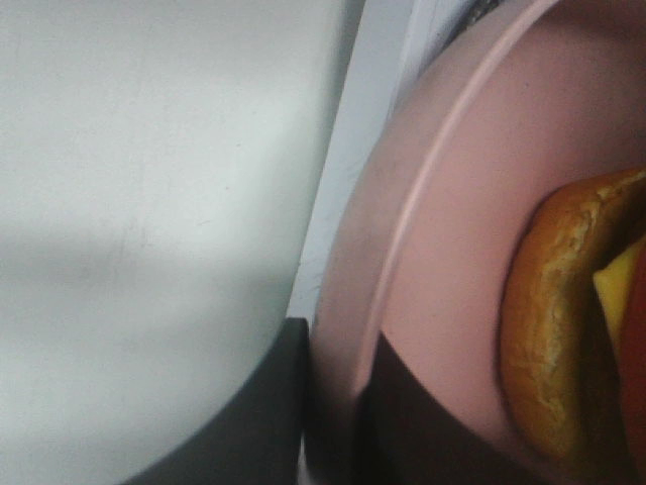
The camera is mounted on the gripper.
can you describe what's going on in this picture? a dark gripper is holding the rim of a pink bowl or plate, seen from close up. inside it there's a brown bun with something yellow and something red next to it. the left side of the view is mostly a plain, pale surface.
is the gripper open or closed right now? closed on the rim
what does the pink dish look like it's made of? smooth plastic, by the look of it
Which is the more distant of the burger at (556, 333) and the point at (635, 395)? burger at (556, 333)
